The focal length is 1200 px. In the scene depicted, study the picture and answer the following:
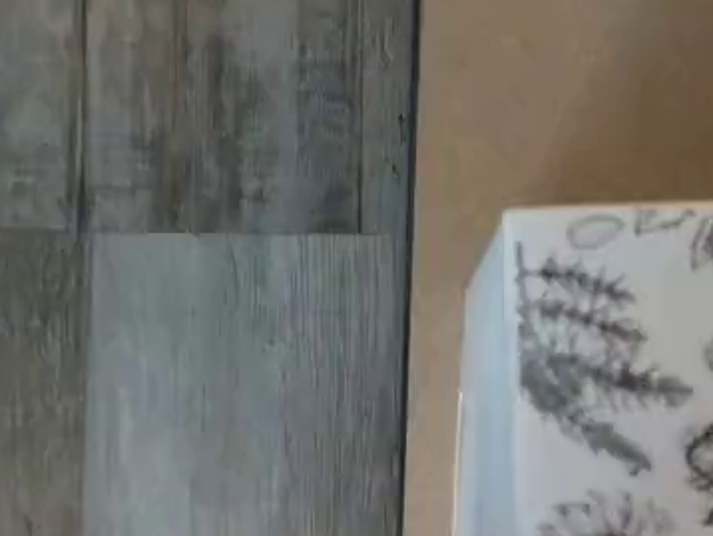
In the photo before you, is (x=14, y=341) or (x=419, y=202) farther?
(x=14, y=341)

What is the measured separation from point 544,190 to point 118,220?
14.5 centimetres

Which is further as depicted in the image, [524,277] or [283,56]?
[283,56]

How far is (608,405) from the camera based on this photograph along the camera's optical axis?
11.5 cm

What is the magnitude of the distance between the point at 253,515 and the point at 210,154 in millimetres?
111

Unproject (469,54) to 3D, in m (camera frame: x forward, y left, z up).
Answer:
(0.302, -0.028, 0.054)

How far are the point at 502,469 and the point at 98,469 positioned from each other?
26.7cm

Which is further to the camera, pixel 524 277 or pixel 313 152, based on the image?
pixel 313 152

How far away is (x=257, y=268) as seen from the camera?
376mm

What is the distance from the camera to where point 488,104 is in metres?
0.30

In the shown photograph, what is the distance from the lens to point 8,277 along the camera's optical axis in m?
0.38

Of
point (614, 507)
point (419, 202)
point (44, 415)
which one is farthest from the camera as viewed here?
point (44, 415)

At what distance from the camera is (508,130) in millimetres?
300

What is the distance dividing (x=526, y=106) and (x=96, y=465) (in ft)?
0.57

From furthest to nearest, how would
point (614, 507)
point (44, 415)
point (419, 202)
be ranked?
point (44, 415) → point (419, 202) → point (614, 507)

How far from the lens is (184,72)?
381 millimetres

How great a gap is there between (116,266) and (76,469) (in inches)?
2.45

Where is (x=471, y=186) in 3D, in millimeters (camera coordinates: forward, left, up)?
(300, -29, 21)

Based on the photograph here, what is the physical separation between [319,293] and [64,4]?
0.12 meters

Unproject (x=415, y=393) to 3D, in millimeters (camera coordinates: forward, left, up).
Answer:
(301, -15, -31)

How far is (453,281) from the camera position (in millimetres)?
299

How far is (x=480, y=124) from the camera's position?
0.30 m

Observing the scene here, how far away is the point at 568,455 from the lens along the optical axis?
11.5 centimetres
